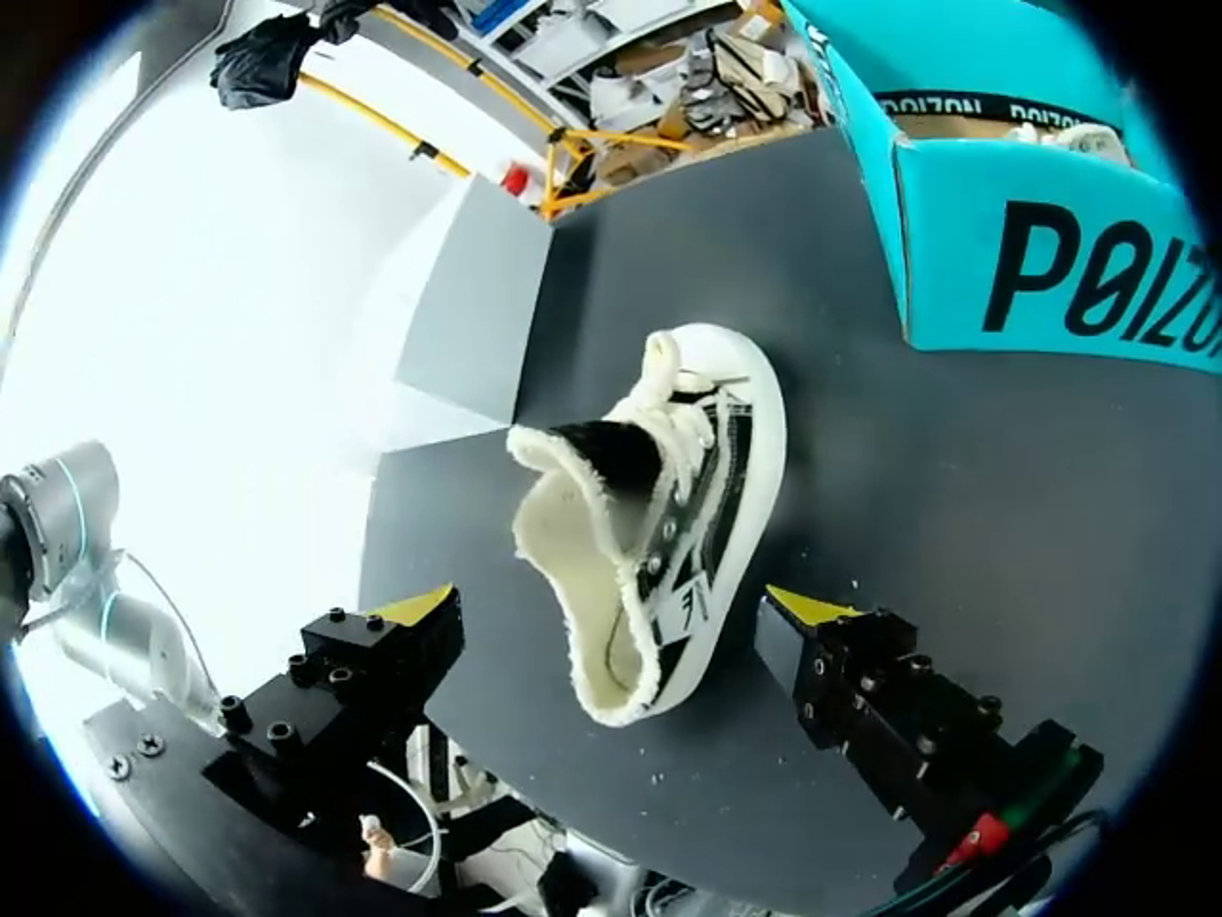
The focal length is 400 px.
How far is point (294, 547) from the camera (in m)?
1.170
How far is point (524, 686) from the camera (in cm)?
31.6
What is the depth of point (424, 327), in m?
0.336
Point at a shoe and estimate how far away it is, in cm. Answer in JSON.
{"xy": [642, 516], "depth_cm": 17.0}
